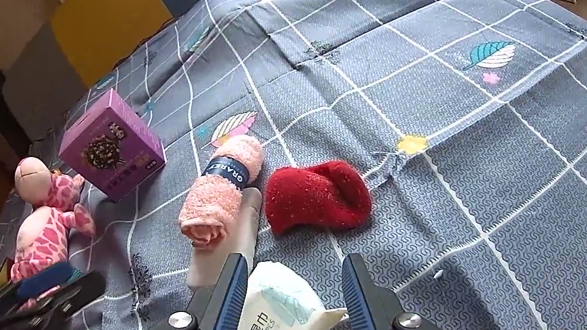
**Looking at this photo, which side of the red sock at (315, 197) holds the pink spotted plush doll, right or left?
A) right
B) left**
B

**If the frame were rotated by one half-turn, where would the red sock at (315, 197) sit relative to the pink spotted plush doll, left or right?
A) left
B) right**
A

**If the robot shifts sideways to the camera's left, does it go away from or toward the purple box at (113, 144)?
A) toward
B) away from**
A

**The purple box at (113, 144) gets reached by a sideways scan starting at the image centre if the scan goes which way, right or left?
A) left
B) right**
A

